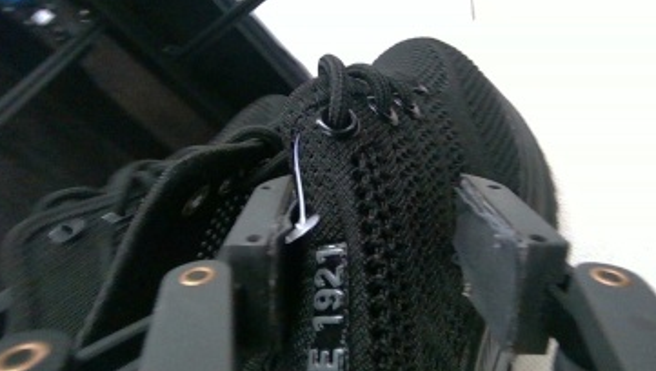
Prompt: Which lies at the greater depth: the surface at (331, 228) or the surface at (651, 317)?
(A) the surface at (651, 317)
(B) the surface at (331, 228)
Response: B

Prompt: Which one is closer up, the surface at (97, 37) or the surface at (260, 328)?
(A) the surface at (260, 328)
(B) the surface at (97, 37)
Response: A

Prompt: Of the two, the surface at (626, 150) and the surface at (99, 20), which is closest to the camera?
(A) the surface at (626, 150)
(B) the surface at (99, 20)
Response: A

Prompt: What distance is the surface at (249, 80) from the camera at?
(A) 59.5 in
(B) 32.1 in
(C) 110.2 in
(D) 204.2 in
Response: A

